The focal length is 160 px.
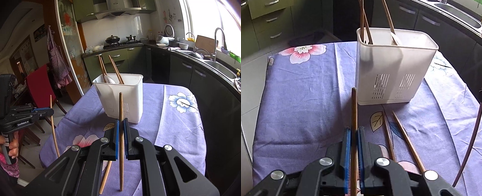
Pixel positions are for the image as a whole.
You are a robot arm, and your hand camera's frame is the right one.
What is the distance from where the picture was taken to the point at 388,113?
338 millimetres

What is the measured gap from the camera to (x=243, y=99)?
1138 mm

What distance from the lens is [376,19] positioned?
112.8cm

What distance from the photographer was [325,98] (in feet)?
1.140

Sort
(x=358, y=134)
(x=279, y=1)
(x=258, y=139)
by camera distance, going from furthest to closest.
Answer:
(x=279, y=1) > (x=258, y=139) > (x=358, y=134)

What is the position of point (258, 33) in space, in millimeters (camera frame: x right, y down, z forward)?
(-1134, -709, 1336)

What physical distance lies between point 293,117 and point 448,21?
0.880m

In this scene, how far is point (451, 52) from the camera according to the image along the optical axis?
78.3 centimetres

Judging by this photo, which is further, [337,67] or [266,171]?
[337,67]

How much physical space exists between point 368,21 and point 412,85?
1095mm

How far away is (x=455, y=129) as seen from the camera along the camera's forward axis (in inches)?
12.60

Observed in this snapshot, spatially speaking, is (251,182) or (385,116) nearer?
(385,116)

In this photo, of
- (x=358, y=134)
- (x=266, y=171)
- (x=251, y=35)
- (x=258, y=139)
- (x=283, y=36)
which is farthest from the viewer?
(x=283, y=36)

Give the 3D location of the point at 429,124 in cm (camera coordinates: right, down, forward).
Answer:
(15.6, 6.1, 32.6)

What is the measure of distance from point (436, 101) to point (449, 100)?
4.7cm

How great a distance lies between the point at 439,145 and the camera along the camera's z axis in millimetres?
294

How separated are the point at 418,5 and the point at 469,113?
0.744 m

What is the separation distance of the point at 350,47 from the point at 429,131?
35.0 cm

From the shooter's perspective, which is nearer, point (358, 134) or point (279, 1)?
point (358, 134)

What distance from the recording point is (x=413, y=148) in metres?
0.282

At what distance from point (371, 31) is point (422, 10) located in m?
0.752

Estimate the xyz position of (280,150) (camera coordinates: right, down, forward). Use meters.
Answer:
(-0.154, 0.101, 0.256)

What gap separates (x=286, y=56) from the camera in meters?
0.440
